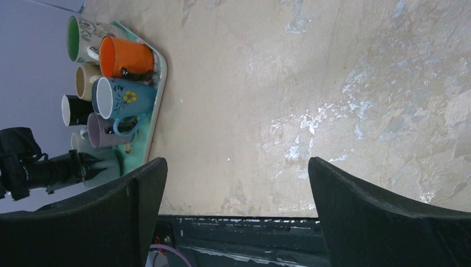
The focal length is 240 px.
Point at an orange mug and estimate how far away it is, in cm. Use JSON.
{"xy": [125, 58], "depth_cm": 47.9}
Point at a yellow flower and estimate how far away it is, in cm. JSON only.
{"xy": [130, 97], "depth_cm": 47.3}
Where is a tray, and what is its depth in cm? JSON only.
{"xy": [134, 151], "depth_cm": 63.9}
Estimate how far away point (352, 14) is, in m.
0.26
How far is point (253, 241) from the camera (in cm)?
38.4
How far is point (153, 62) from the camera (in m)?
0.53
